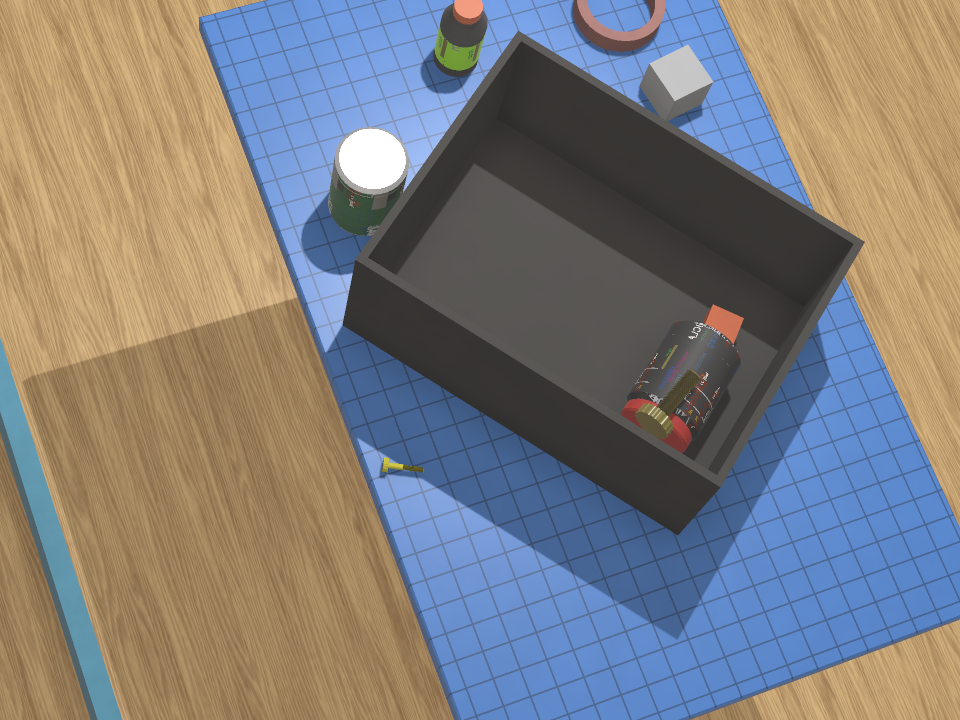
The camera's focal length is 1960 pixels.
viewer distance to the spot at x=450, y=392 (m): 1.98
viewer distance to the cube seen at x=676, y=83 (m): 2.09
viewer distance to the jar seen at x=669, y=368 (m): 1.94
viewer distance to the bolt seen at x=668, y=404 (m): 1.90
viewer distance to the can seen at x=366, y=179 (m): 1.93
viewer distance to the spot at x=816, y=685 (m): 2.68
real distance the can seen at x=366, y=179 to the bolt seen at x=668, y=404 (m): 0.37
